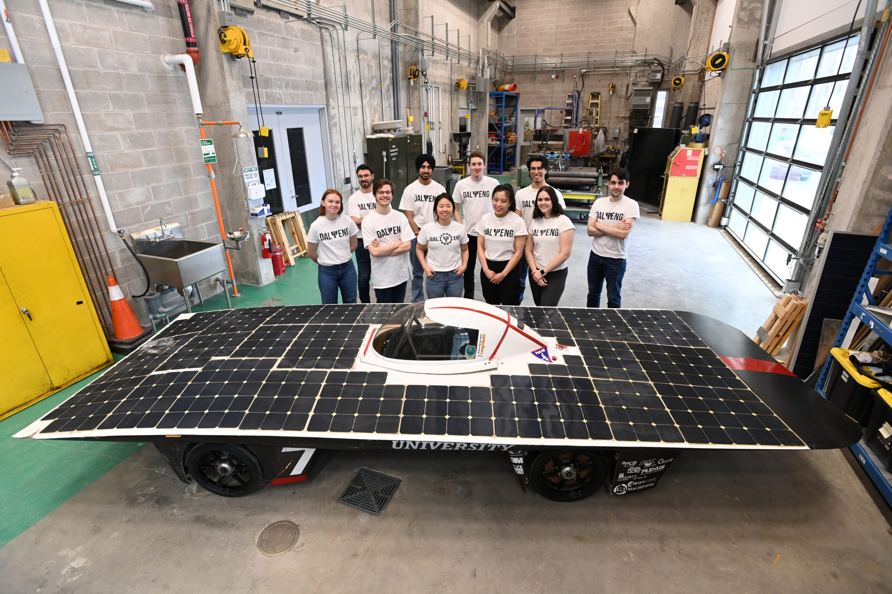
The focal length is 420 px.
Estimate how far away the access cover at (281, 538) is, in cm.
248.7
